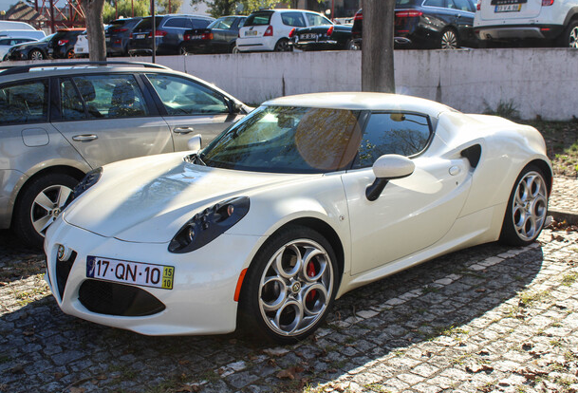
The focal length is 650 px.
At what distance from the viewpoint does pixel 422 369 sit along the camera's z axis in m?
3.50

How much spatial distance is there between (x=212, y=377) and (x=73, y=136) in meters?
3.22

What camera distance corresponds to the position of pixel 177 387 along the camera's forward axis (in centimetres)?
331

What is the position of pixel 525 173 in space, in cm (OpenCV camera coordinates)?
(199, -20, 543)

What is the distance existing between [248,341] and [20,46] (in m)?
26.1

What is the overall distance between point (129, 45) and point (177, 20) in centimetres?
181

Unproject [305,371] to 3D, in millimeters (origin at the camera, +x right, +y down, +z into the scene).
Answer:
(87, 946, 3481)

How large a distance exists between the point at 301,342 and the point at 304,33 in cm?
1366

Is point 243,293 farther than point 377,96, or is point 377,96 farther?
point 377,96

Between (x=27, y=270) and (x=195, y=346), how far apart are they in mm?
2181

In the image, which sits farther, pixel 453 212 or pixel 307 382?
pixel 453 212

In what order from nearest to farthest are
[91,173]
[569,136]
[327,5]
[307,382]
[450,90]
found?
[307,382] < [91,173] < [569,136] < [450,90] < [327,5]

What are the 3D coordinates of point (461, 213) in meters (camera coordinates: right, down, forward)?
(1.29, 0.12, 4.81)

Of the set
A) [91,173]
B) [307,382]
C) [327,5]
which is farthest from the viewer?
[327,5]

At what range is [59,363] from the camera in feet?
11.9

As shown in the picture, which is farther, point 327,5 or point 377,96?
point 327,5

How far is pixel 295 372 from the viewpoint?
3461 mm

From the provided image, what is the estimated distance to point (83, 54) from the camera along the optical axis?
2309 cm

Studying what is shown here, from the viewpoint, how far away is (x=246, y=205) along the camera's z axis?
3.64m

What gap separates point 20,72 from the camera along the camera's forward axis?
585cm

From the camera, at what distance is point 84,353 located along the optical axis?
12.3 ft

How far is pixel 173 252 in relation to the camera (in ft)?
11.3

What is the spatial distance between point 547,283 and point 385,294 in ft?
4.09
